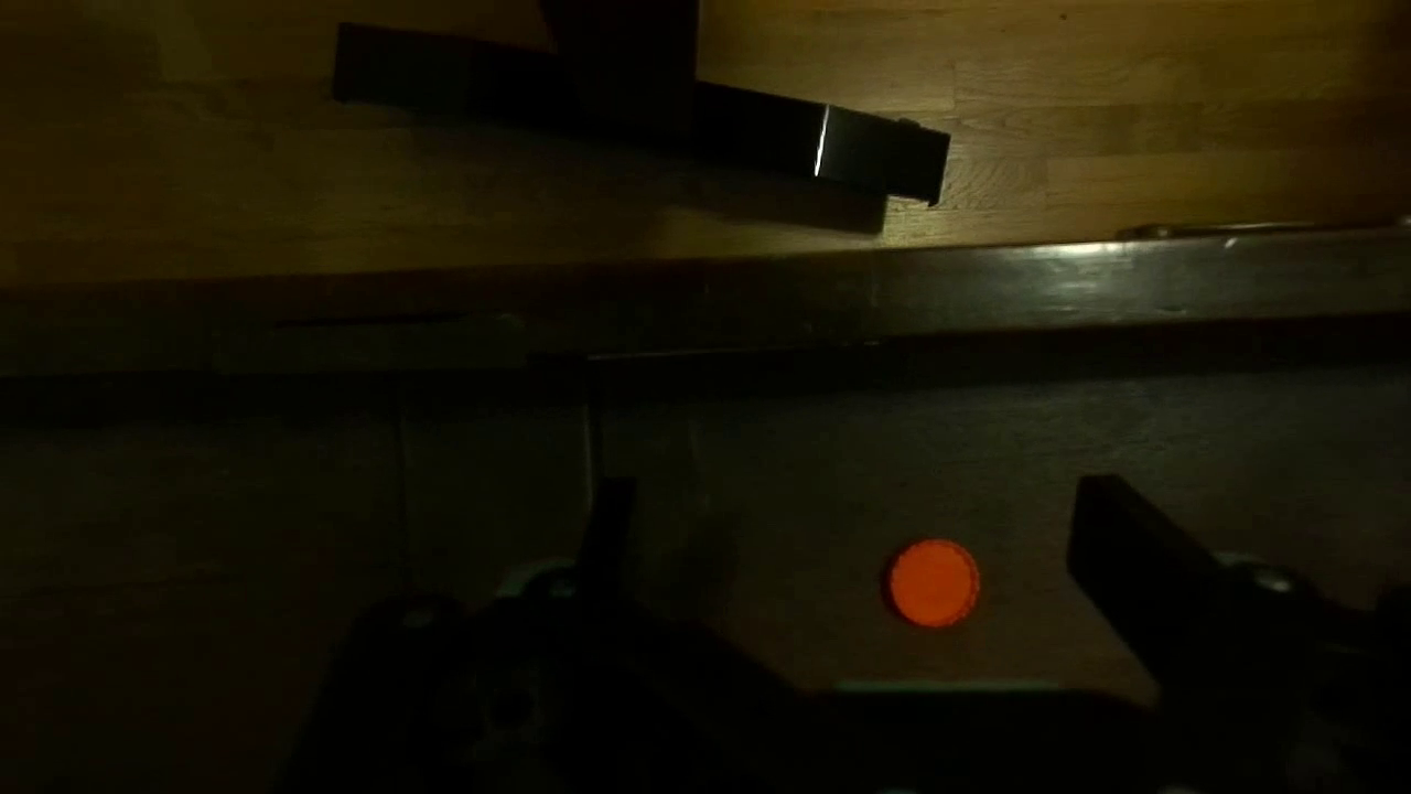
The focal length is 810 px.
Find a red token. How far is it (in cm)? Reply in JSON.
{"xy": [935, 581], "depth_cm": 29.7}
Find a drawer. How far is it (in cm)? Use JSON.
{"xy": [993, 289], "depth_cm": 19.9}
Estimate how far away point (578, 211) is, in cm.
92.7
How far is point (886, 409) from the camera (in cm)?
29.5
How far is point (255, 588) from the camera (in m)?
0.295
